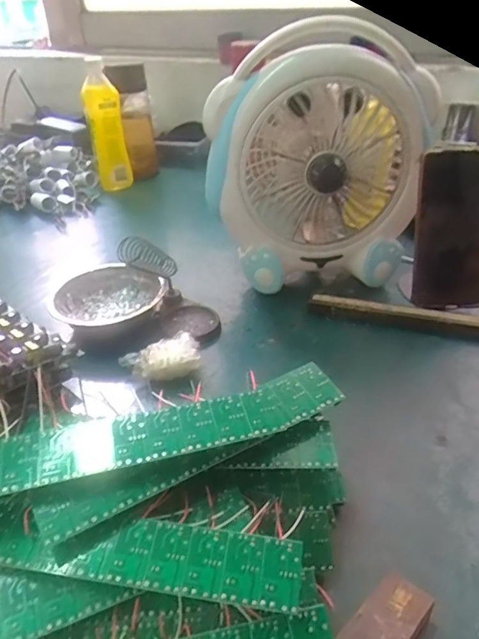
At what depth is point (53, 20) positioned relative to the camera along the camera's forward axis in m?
1.102

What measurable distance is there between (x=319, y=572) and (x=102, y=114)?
2.421ft

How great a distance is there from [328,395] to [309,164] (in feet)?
0.880

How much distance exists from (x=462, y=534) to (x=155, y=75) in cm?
94.1

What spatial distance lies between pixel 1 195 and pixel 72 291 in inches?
15.53

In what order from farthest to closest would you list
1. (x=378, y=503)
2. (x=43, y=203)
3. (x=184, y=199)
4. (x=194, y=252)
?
(x=184, y=199)
(x=43, y=203)
(x=194, y=252)
(x=378, y=503)

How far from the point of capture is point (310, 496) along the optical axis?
329 mm

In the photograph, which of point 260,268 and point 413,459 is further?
point 260,268

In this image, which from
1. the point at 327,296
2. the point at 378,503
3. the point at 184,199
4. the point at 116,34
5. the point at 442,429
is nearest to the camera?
the point at 378,503

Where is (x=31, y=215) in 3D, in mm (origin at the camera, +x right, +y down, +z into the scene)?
(-340, -170, 810)

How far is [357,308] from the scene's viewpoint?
537 millimetres

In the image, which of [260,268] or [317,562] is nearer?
[317,562]

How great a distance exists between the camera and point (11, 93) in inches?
42.66

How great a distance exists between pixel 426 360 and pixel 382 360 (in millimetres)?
44

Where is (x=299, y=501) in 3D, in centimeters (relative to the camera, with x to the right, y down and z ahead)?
(4.0, 12.0, 32.7)

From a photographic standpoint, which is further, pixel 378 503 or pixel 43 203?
pixel 43 203

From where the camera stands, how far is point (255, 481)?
1.073ft

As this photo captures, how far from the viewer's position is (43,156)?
2.953 feet

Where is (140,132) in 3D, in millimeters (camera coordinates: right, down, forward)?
(-177, -336, 890)

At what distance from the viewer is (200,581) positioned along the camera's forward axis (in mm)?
261

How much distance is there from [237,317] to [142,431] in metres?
0.276

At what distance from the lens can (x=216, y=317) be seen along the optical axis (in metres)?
0.551

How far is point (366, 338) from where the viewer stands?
519 millimetres
